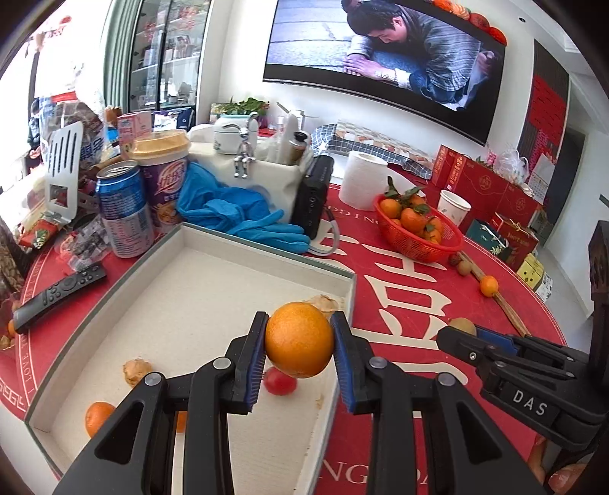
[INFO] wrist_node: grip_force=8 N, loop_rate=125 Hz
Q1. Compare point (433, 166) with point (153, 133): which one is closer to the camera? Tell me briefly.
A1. In the depth comparison of point (433, 166) and point (153, 133), the closer one is point (153, 133).

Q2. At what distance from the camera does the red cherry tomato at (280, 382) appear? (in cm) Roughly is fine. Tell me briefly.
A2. The red cherry tomato at (280, 382) sits 15 cm from the camera.

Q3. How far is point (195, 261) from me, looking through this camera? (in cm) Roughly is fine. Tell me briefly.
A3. Point (195, 261) has a depth from the camera of 25 cm.

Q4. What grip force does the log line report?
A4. The log line reports a grip force of 8 N.

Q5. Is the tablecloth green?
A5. No, it's red.

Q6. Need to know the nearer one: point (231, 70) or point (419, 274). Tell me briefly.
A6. Comparing point (231, 70) with point (419, 274), the nearer to the camera is point (419, 274).

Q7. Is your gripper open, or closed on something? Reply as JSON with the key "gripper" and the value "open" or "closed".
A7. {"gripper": "closed"}

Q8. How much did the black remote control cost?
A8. I can't tell the remote control's price from a photo.

